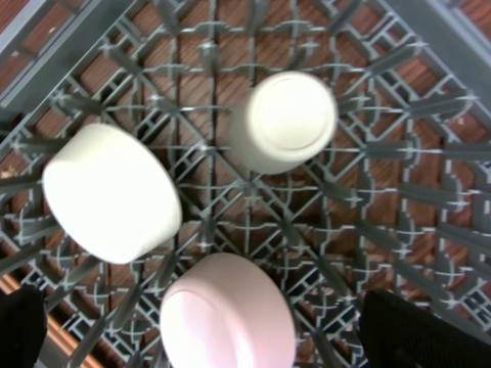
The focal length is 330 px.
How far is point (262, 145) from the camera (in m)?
0.218
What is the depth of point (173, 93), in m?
0.336
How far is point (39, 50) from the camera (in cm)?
27.7
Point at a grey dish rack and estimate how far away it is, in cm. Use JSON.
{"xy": [375, 219], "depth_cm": 33.5}
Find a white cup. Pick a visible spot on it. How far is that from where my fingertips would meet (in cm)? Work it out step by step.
Where the fingertips would meet: pixel (200, 304), depth ≈ 9.5 cm
White cup: pixel (109, 190), depth ≈ 23.0 cm
Ahead = object depth - fingertip depth = 23.0 - 9.5 = 13.5 cm
Right of the fingertips ≈ -6.3 cm
Down from the fingertips ≈ -2.9 cm
Distance = √(ahead² + right² + down²) = √(13.5² + (-6.3)² + (-2.9)²) = 15.2 cm
